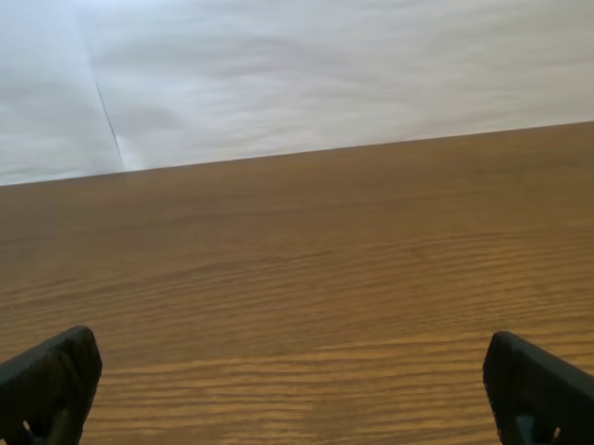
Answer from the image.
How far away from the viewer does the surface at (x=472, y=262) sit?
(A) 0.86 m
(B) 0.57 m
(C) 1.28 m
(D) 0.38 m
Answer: D
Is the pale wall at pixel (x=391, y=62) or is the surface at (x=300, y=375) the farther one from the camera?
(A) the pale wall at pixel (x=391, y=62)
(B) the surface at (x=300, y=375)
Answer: A
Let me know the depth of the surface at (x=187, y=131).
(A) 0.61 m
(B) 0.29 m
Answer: A
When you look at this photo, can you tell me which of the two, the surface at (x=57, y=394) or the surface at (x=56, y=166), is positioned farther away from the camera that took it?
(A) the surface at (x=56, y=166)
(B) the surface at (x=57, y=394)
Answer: A
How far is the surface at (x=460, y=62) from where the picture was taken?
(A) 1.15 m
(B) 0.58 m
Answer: B
